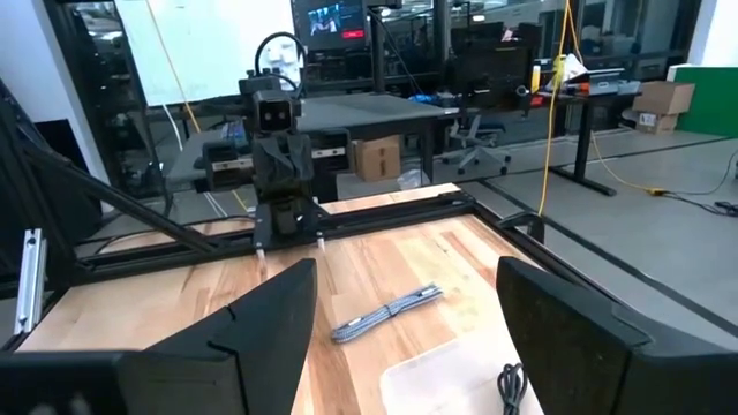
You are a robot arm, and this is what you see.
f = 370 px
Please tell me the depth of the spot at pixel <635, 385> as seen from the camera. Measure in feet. 0.2 feet.
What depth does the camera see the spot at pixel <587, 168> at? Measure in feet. 11.2 feet.
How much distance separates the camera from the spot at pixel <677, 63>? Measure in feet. 14.3 feet.
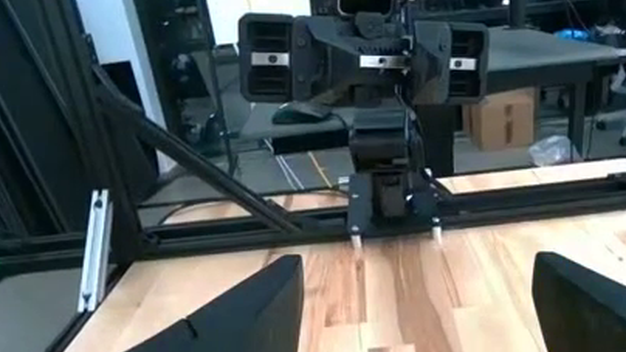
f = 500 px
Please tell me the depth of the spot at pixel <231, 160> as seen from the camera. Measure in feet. 11.0 feet.
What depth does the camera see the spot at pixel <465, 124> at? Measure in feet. 11.2 feet.
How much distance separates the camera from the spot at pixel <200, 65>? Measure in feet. 12.2 feet.
